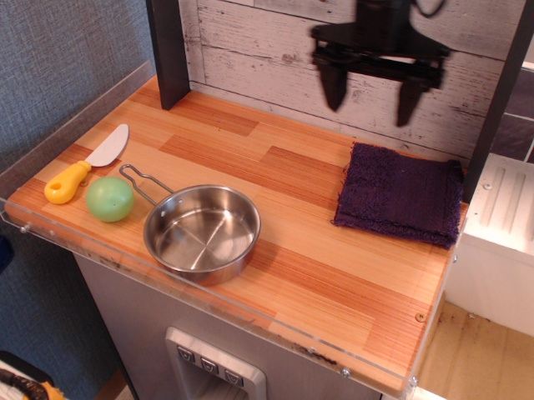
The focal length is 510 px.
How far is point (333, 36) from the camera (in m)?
0.376
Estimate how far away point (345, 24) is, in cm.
38.3
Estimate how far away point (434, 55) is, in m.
0.351
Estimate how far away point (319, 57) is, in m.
0.387
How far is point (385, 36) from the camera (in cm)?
34.9
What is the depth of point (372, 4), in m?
0.325
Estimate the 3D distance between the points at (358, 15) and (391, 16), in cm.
2.3
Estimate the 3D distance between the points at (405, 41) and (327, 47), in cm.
5.8
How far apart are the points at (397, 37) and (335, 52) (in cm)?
4.9
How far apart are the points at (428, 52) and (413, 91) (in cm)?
2.9
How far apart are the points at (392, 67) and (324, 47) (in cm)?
5.3
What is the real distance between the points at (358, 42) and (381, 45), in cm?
1.7
